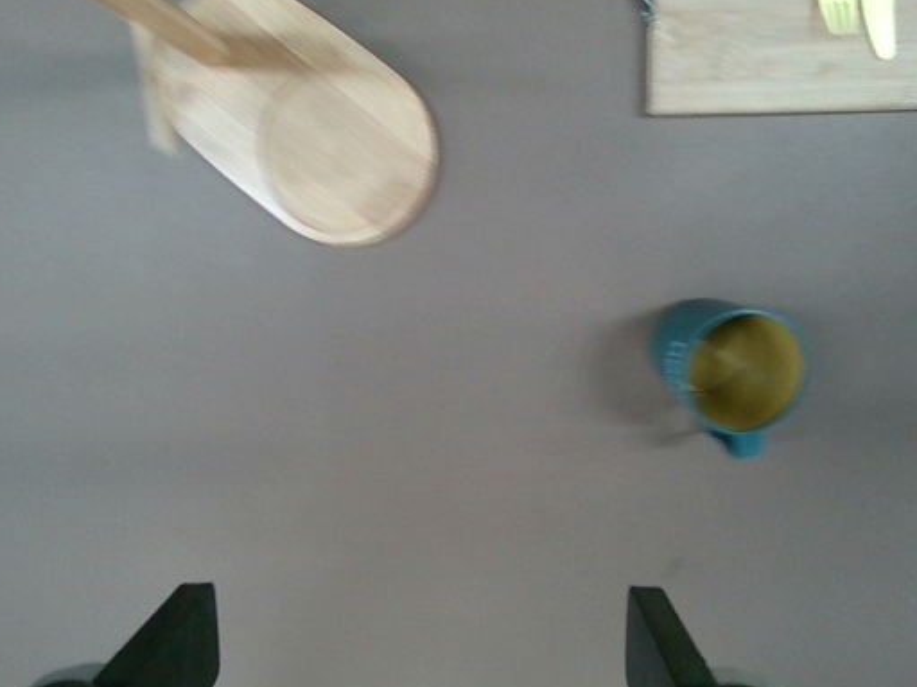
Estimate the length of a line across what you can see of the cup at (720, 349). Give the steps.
Physical size ≈ 11.5 cm
Edge pixels: (673, 306), (789, 413)
Size in pixels = √((789 − 673)² + (413 − 306)²) = 158 px
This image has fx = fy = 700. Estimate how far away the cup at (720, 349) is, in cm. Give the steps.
Distance = focal length × physical size ÷ size in pixels = 700 × 11.5 ÷ 158 = 50.9 cm
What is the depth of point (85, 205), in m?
0.532
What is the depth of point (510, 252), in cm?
53.0
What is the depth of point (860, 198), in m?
0.516
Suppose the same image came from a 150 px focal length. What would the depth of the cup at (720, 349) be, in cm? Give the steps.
Distance = focal length × physical size ÷ size in pixels = 150 × 11.5 ÷ 158 = 10.9 cm
